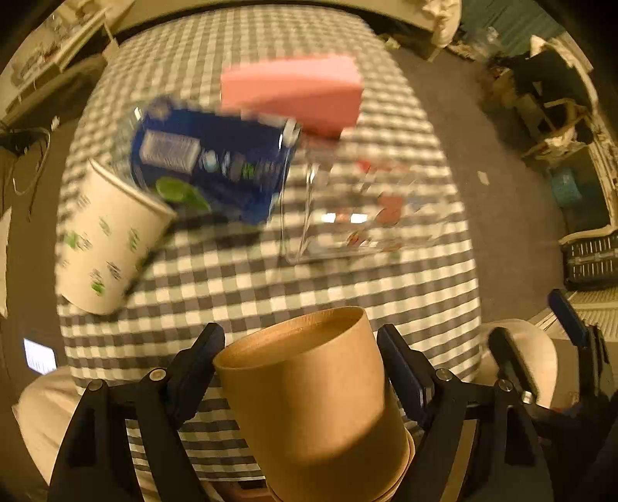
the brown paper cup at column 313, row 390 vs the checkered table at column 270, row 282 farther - The checkered table.
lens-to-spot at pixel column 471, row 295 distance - 7.1 inches.
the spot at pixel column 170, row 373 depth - 2.7 inches.
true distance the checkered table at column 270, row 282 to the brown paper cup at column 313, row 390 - 3.9 inches.
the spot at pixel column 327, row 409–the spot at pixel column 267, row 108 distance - 6.4 inches.
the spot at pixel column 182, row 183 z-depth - 4.3 inches.
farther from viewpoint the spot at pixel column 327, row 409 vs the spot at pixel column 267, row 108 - The spot at pixel column 267, row 108.
